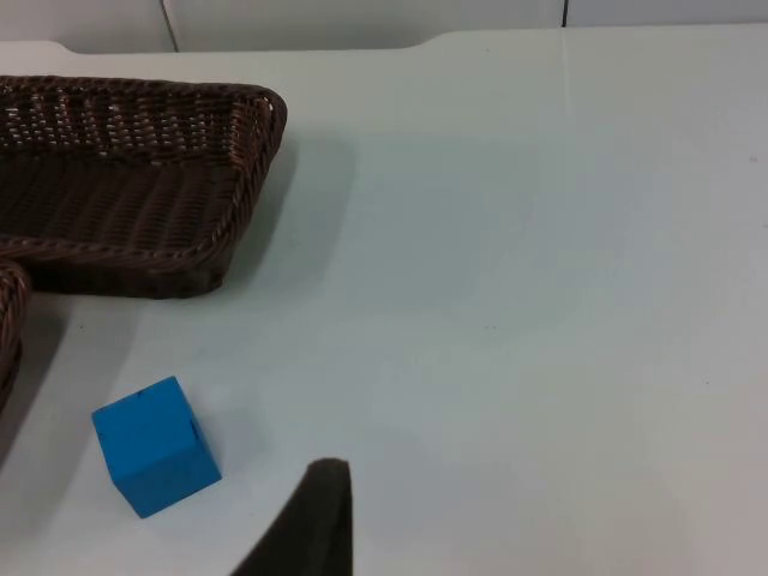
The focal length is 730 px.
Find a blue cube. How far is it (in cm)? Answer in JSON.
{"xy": [156, 447], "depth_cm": 39.1}
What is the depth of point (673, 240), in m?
0.523
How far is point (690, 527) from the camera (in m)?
0.391
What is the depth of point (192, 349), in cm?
49.4
